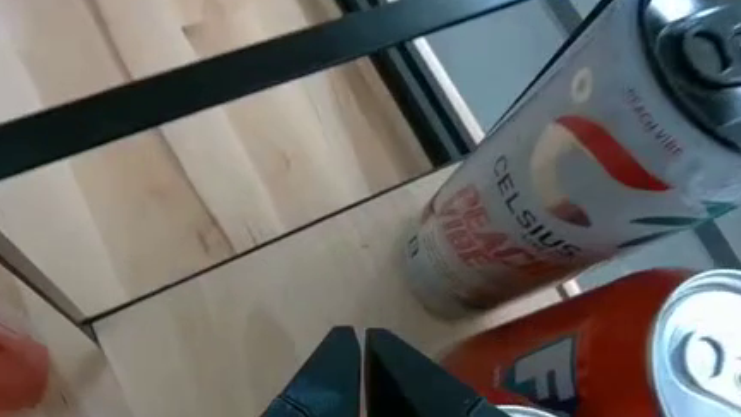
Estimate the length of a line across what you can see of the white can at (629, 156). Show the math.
Actual size ≈ 5.2 cm
Endpoints: (578, 38), (663, 235)
Size in the image = √((663 − 578)² + (235 − 38)²) = 215 px
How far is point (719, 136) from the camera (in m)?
0.108
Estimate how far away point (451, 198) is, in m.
0.198
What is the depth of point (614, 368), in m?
0.135
